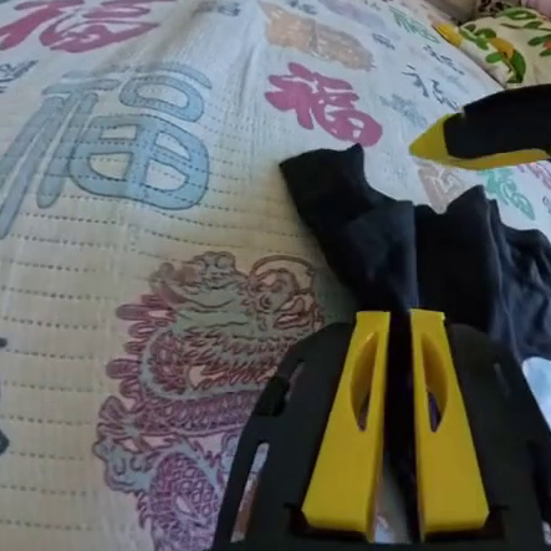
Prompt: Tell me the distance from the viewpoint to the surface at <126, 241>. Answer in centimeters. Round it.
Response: 18

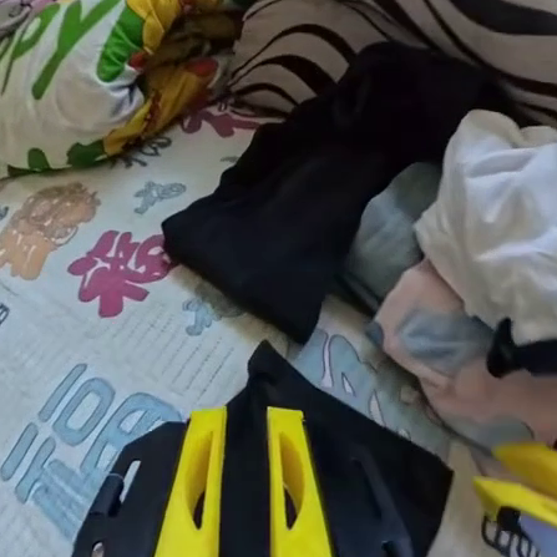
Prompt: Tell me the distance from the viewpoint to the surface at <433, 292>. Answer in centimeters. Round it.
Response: 25

